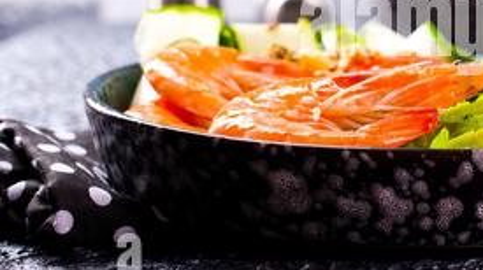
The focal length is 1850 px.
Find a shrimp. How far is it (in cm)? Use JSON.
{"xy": [353, 107], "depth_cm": 57.1}
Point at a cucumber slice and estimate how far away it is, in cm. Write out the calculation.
Pixel: (176, 28)
Endpoints: (136, 37), (223, 18)
Apparent size = √((223 − 136)² + (37 − 18)²) = 89 px
Actual size ≈ 3.4 cm
Distance = focal length × actual size ÷ apparent size = 1850 × 3.4 ÷ 89 = 70.7 cm
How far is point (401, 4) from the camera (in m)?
0.887
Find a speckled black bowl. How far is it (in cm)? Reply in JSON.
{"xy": [382, 181], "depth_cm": 53.8}
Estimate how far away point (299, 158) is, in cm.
53.8
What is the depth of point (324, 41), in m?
0.710
